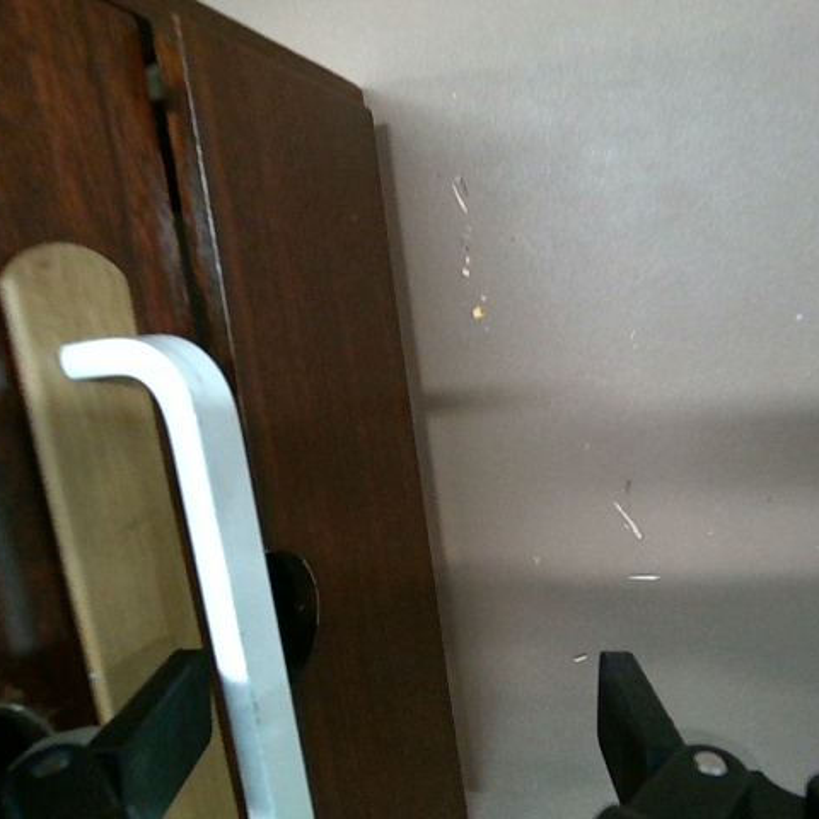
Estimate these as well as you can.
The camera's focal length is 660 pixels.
you're the gripper. is the white bar handle at x=212, y=512 less than 2 inches from your fingertips? (yes/no)
No
